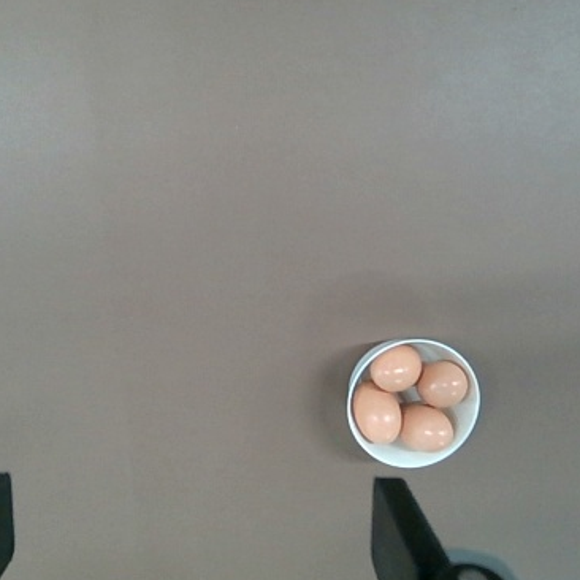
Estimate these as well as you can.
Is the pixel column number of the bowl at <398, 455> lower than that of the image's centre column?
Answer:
No.
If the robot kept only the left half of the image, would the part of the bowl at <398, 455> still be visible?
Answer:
No.
